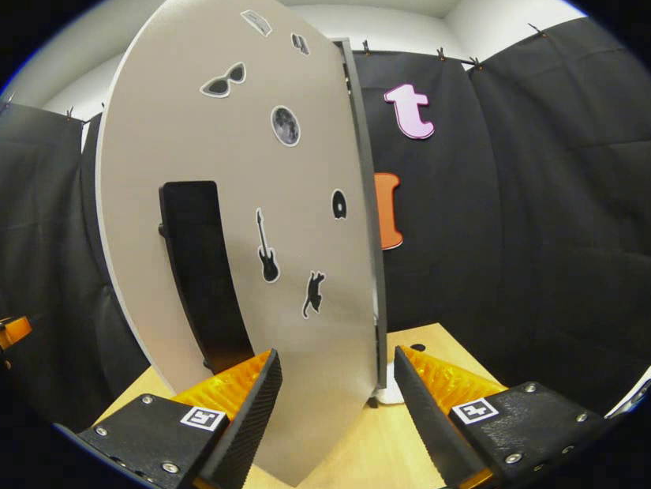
The distance between the lens and the spot at pixel column 393, row 227 is 97 cm.
Comparing how far the spot at pixel column 466, row 340 and the spot at pixel column 506, row 174 are from the camera, the farther is the spot at pixel column 466, row 340.
The actual distance between the spot at pixel column 167, row 350 and the spot at pixel column 506, row 174 is close to 126 cm.
